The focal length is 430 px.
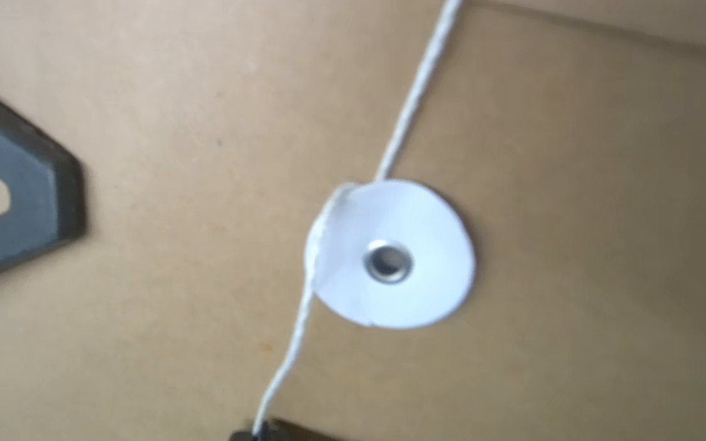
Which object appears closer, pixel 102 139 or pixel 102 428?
pixel 102 139

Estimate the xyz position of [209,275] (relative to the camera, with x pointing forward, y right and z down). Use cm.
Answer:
(7.9, -2.8, 1.0)

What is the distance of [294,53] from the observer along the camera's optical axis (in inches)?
2.44

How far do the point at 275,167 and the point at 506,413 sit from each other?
0.168ft

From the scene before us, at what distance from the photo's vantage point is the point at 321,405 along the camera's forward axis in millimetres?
81

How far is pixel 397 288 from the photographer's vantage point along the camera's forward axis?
6.8cm

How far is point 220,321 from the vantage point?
0.081m

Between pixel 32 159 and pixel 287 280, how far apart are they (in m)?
0.057

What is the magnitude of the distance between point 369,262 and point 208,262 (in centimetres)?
3.2

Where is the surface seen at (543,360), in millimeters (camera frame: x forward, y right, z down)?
(69, 26, 19)

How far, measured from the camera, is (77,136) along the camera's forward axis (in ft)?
0.253

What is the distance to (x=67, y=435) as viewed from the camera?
0.355ft

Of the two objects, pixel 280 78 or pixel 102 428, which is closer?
pixel 280 78

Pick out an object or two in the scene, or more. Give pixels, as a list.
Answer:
- string [432, 54]

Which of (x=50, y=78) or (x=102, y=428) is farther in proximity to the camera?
(x=102, y=428)

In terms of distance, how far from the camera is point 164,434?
9.5 cm

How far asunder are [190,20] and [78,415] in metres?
0.101

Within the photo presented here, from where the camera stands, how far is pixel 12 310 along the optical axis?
9.8 centimetres
